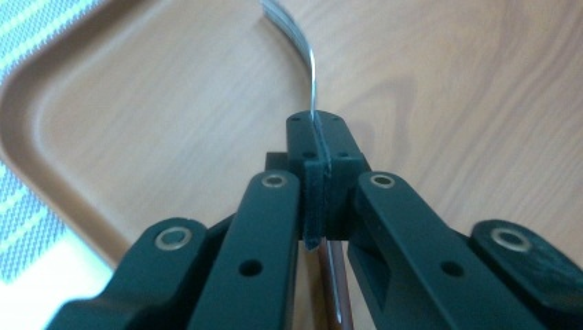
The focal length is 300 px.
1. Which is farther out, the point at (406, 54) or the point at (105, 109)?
point at (406, 54)
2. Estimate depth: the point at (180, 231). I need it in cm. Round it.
7
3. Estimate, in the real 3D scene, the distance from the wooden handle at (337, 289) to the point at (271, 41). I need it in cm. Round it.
12
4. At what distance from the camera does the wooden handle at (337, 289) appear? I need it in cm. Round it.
13
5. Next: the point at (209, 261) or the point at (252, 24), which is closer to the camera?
point at (209, 261)
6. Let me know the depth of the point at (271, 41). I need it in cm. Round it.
15
